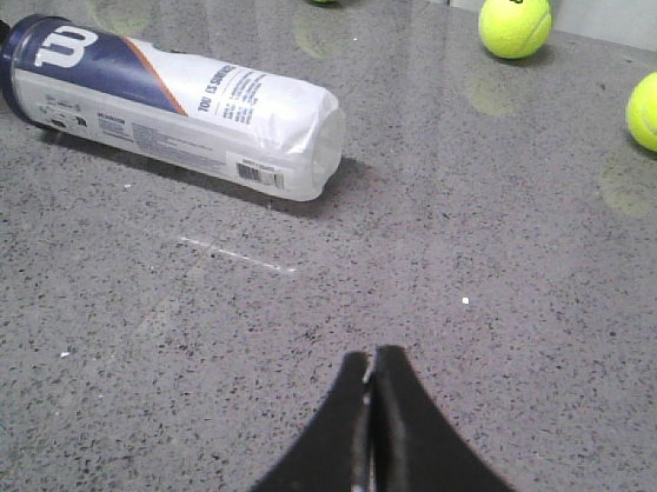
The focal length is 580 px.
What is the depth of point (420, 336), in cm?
31.2
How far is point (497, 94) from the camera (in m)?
0.517
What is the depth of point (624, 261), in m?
0.369
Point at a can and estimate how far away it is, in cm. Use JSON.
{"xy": [257, 130], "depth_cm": 34.2}
